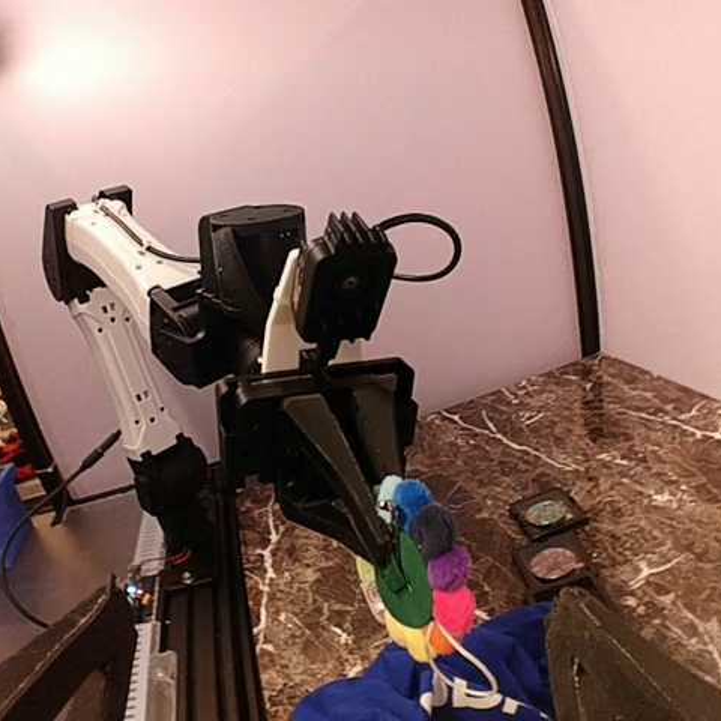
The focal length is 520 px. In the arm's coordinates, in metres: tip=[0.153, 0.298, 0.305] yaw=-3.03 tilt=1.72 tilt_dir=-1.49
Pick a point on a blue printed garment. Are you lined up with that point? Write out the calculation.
Blue printed garment: pixel (397, 690)
Where the gripper would land if it went straight down: below the image
Error right in the image ≈ -0.002 m
Error up in the image ≈ 0.108 m
Image right, in the arm's axes = (cos(yaw), sin(yaw)) = (cos(-3.03), sin(-3.03)) = (-0.994, -0.111)
Image up, in the arm's axes = (-sin(yaw), cos(yaw)) = (0.111, -0.994)
Move = error right × image right + error up × image up = -0.002 × (-0.994, -0.111) + 0.108 × (0.111, -0.994) = (0.014, -0.107) m
New position = tip + move = (0.153, 0.298) + (0.014, -0.107) = (0.167, 0.191) m
Distance to move = √(0.014² + (-0.107)²) = 0.108 m
Lined up (within 0.02 m)? 0.108 ≥ 0.02, so no
